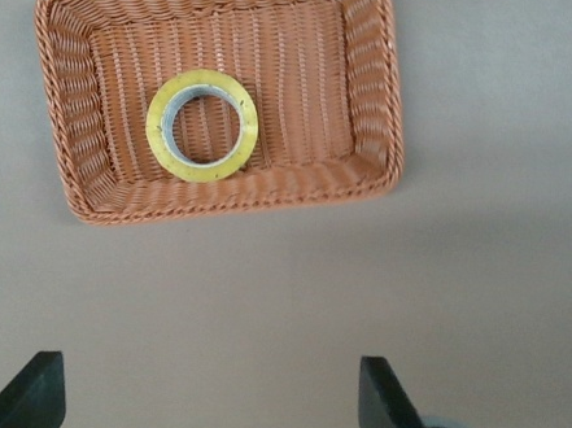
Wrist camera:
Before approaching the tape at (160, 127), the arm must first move 7.4 cm left and 9.8 cm up.
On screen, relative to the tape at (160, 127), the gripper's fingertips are lower.
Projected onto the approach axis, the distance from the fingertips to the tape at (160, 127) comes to 34.6 cm.
